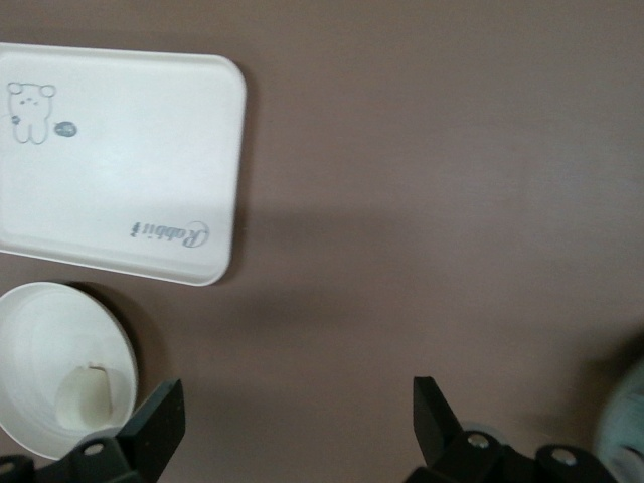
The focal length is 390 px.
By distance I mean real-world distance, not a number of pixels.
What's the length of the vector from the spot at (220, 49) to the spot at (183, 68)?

Roughly 0.041 metres.

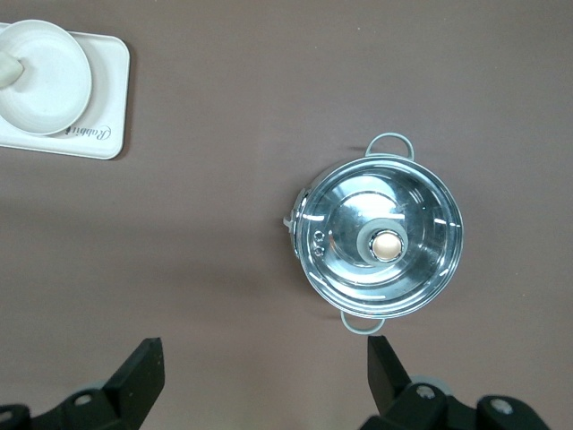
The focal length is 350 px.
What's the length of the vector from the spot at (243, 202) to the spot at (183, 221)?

Roughly 0.121 metres.

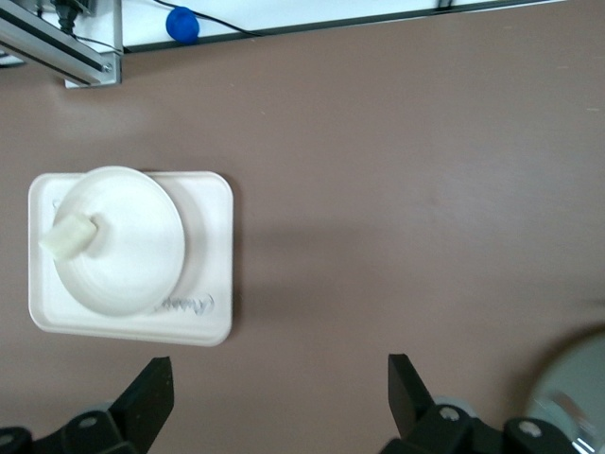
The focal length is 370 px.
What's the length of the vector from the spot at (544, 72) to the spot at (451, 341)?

Roughly 0.317 metres.

